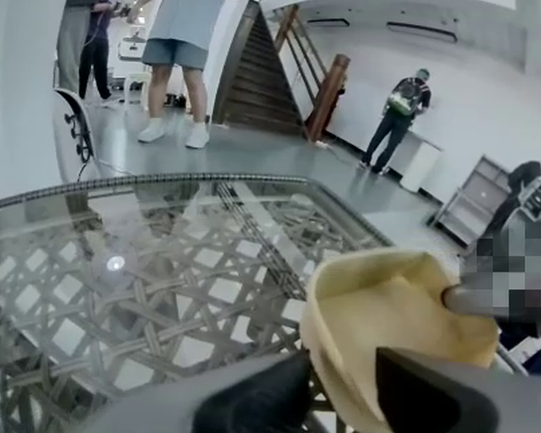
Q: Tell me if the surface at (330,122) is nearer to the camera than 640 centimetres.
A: yes
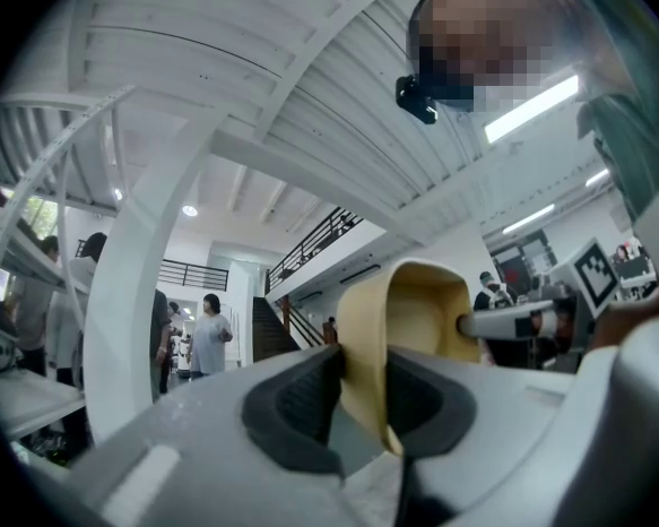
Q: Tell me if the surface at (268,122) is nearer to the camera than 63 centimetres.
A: no
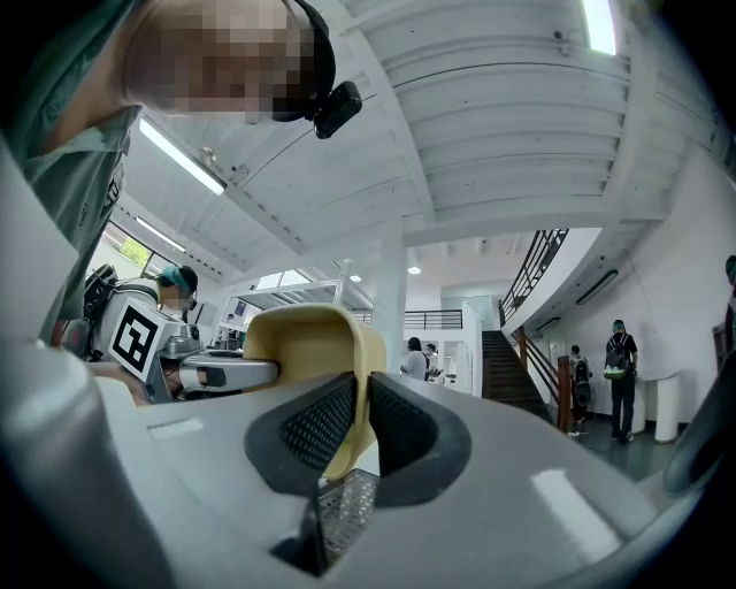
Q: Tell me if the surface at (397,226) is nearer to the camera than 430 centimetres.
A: yes
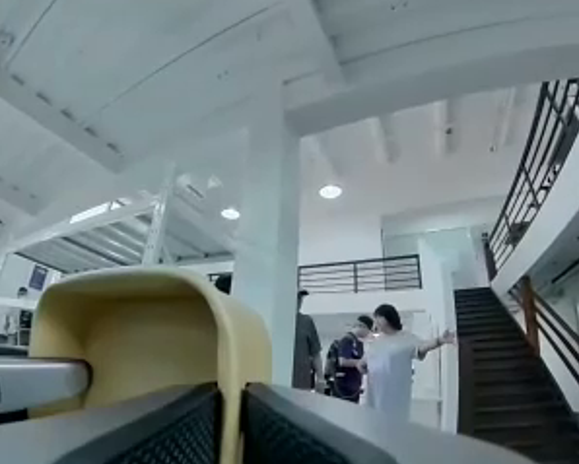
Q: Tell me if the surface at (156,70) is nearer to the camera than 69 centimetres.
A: no
